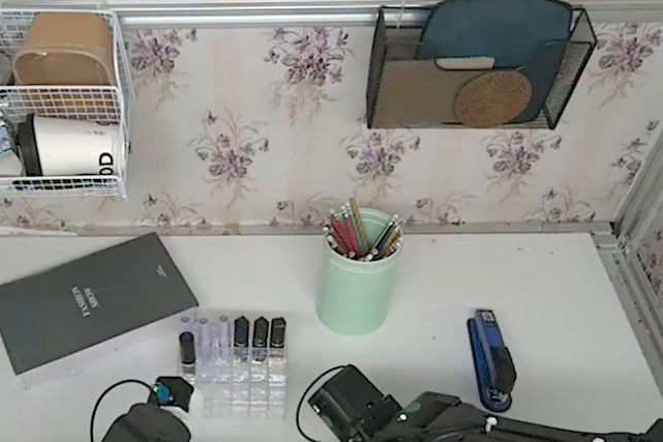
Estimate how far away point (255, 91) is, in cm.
109.3
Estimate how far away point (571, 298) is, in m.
1.134
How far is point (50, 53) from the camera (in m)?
0.905
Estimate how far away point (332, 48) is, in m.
1.047
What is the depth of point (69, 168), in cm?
96.3
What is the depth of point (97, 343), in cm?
103.6
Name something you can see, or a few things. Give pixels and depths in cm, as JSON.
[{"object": "dark grey book", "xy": [49, 315], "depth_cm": 107.9}, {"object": "round cork coaster", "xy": [484, 100], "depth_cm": 99.4}, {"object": "teal folder", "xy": [508, 31], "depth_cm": 94.4}, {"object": "white wire basket", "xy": [16, 99], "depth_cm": 94.5}, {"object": "white black cylinder device", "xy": [48, 145], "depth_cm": 94.1}]
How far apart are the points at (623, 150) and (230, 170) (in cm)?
61.2
